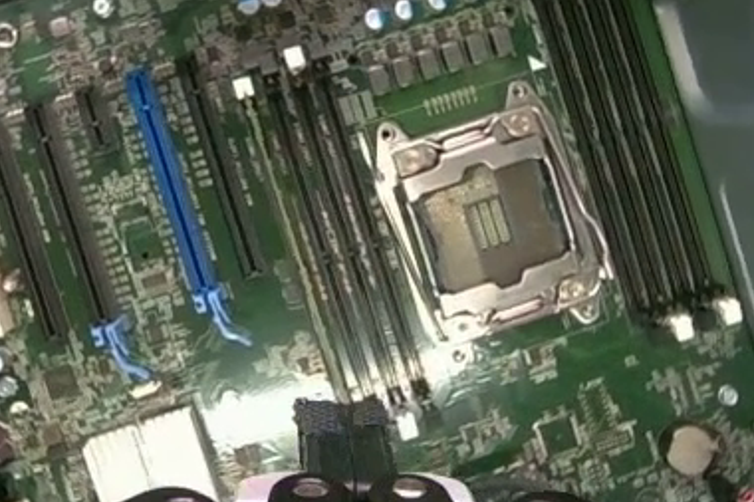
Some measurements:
Q1. Would a 3.8 cm slot accommodate the processor socket widthwise?
1. Yes 2. No
A1. 2. No

